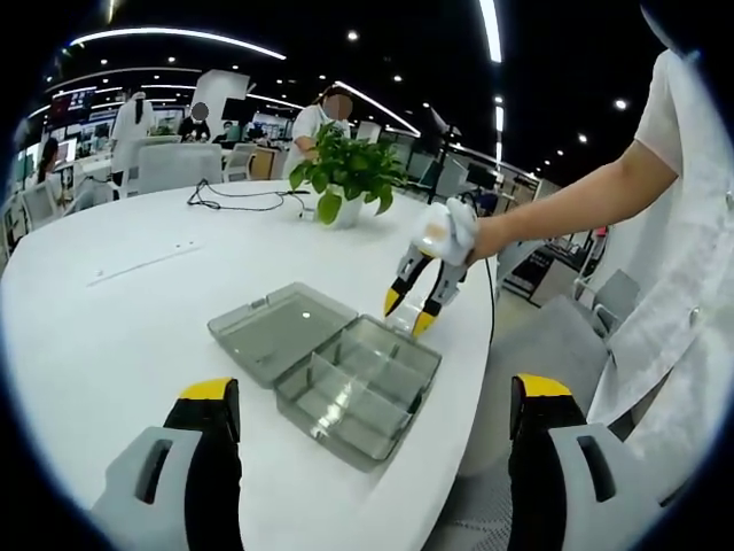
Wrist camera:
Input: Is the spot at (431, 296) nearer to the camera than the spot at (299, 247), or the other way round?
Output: the spot at (431, 296)
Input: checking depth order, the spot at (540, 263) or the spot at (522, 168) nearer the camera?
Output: the spot at (540, 263)
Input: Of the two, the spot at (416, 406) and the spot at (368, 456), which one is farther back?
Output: the spot at (416, 406)
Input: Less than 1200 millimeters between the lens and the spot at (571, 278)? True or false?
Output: false
